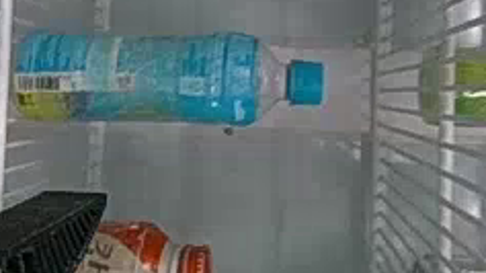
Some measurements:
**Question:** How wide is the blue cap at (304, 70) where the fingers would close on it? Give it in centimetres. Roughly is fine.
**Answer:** 2 centimetres

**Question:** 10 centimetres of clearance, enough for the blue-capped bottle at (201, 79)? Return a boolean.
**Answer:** True

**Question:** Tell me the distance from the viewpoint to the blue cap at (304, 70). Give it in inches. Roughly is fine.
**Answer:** 12 inches

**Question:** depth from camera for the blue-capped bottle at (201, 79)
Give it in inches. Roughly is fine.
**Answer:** 11 inches

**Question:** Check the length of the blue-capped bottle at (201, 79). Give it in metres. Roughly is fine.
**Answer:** 0.20 metres

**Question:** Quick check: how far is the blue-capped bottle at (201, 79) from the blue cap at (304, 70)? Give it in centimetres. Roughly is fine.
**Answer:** 7 centimetres

